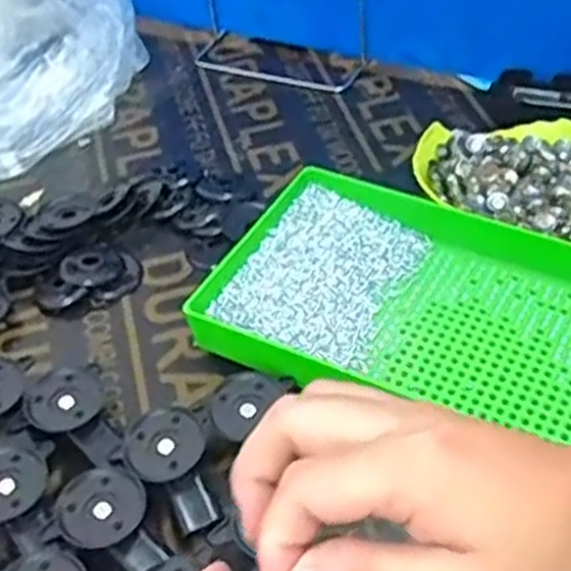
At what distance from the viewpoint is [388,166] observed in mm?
600

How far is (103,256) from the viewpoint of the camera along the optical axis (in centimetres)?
54.7

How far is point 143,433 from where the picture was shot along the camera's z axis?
0.422 metres

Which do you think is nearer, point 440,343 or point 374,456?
point 374,456

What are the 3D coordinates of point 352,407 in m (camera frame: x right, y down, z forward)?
(0.023, 0.041, 0.274)

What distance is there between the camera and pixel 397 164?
597 mm

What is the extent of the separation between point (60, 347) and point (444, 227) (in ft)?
0.825

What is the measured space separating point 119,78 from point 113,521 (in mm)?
405

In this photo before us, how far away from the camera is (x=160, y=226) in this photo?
575 millimetres

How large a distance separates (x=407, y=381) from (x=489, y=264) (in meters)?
0.103

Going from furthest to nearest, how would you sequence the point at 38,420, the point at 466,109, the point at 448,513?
1. the point at 466,109
2. the point at 38,420
3. the point at 448,513

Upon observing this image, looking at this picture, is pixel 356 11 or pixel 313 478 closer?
pixel 313 478

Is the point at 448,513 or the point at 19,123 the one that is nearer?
the point at 448,513

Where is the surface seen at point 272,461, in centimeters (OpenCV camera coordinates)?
(-0.4, 6.1, 27.7)

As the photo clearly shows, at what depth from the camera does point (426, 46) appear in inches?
26.45

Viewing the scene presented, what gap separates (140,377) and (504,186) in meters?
0.266

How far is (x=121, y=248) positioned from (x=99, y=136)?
141 millimetres

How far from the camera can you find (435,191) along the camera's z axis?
0.543 metres

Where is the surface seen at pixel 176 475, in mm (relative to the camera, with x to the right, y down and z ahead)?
(-55, 96, 407)

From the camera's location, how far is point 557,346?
0.455 meters

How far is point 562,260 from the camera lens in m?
0.483

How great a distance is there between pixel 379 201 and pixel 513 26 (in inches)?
8.07

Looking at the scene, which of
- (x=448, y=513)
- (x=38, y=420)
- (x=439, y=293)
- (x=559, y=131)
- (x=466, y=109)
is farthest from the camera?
(x=466, y=109)
